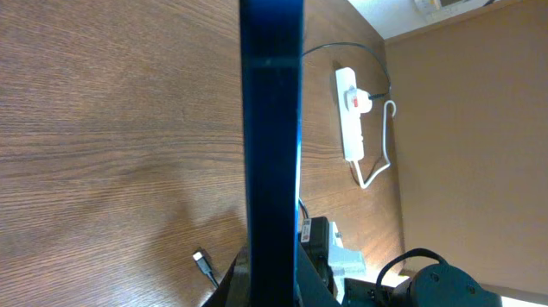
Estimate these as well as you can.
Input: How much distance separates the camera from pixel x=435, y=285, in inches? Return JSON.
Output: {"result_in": 8.8}
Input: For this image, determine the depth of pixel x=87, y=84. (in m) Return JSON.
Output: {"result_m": 0.227}
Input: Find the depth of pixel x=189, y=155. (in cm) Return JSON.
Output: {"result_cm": 30.0}
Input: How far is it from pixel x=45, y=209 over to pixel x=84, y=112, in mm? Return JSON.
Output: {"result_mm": 78}
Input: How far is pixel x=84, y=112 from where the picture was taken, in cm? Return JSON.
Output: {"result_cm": 22.4}
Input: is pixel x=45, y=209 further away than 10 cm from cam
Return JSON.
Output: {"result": true}
